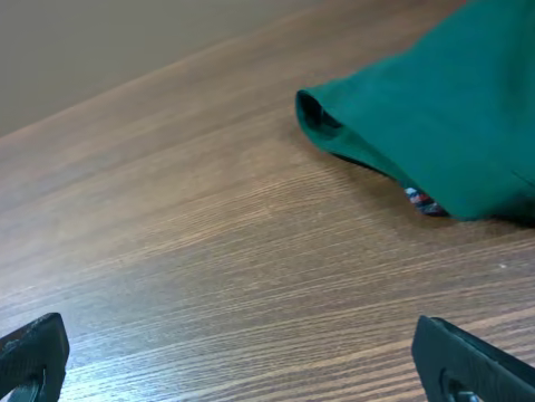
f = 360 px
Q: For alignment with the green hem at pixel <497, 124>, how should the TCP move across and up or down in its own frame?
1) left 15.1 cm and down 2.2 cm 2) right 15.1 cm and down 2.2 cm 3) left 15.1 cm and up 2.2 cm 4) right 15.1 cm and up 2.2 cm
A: 4
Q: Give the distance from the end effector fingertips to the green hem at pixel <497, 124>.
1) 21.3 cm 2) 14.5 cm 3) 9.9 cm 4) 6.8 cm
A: 1
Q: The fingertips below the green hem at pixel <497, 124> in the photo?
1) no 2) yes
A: 2
